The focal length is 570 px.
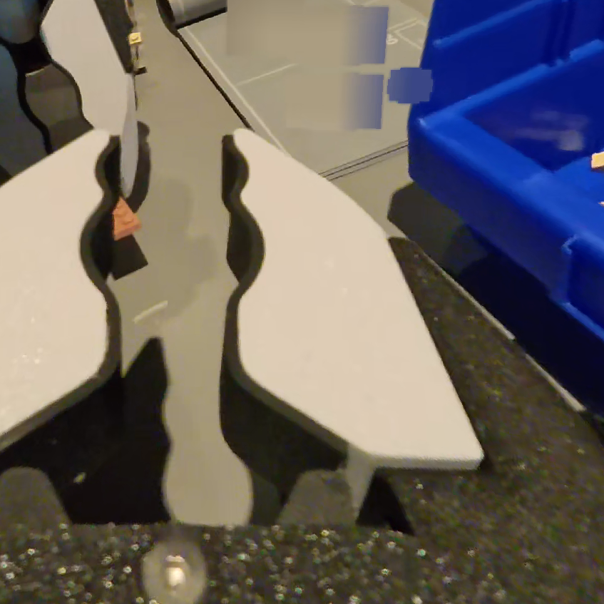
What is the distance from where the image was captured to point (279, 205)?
0.102 meters

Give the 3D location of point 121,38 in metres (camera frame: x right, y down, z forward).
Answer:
(-0.073, -0.108, 0.211)

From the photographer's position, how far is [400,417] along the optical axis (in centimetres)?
7.6

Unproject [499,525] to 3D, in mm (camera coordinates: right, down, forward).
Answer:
(18, 21, 69)

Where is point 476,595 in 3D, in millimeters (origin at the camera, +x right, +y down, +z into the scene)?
(13, 23, 60)

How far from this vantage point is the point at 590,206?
0.557 feet

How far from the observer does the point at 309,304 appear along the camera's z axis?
8.6cm

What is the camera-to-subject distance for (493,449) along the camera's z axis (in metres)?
0.075

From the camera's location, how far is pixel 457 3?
0.171 meters

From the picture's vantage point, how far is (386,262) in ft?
0.313

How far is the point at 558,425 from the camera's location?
0.080m

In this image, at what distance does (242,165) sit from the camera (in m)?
0.111
